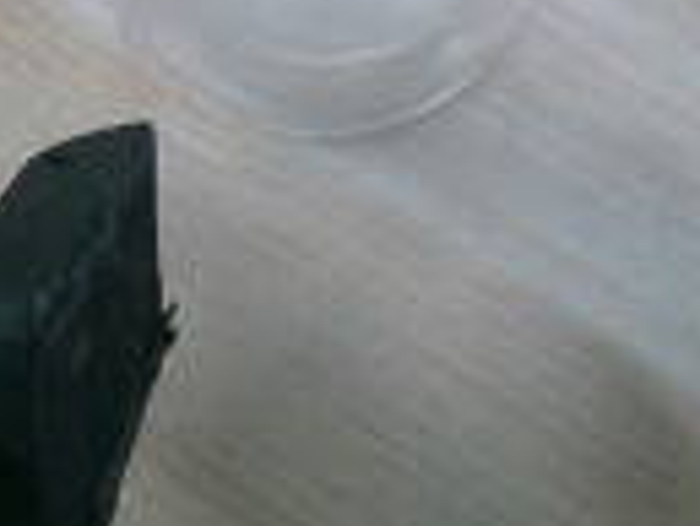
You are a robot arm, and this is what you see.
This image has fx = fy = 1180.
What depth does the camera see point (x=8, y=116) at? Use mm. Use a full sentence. The z-distance from the camera to point (x=8, y=116) is 131 mm.
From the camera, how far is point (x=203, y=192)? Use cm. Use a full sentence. Point (x=203, y=192) has a depth from the camera of 13 cm.
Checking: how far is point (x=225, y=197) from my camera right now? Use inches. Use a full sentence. Looking through the camera, point (x=225, y=197) is about 5 in away.
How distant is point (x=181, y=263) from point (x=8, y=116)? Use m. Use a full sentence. The Euclidean distance from point (x=8, y=116) to point (x=181, y=263) measures 0.03 m.
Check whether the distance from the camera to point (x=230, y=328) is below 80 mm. No.
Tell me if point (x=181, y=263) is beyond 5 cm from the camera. Yes.
